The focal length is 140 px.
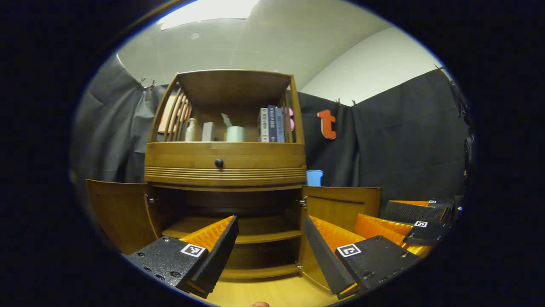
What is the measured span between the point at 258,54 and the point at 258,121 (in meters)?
1.66

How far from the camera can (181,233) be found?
306 mm

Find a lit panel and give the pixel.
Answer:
(208, 10)

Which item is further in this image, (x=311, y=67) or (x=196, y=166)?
(x=311, y=67)

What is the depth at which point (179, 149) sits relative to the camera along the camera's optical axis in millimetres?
345

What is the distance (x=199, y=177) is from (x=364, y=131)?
1.05 m

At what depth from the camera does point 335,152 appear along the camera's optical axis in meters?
0.88

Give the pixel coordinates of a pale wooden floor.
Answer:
(272, 292)

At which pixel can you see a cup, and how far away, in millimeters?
(235,133), 547 millimeters

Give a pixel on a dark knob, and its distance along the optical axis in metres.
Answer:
(219, 163), 0.359 metres

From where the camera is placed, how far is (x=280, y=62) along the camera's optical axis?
1.66 meters

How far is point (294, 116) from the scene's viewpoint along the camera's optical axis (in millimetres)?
506

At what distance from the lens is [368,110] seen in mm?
824

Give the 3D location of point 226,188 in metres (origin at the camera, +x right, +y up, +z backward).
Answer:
(-0.132, -0.114, -0.363)

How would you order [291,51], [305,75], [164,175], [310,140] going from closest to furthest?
1. [164,175]
2. [310,140]
3. [291,51]
4. [305,75]

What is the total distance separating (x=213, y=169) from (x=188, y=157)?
0.292 ft

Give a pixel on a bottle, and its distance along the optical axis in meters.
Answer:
(191, 130), 0.577 meters

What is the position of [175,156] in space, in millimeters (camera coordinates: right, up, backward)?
(-293, -9, -339)

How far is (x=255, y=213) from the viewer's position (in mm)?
610

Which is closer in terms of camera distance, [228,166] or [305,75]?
[228,166]

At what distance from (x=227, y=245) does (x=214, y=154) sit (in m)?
0.31

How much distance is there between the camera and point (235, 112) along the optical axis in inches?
30.27
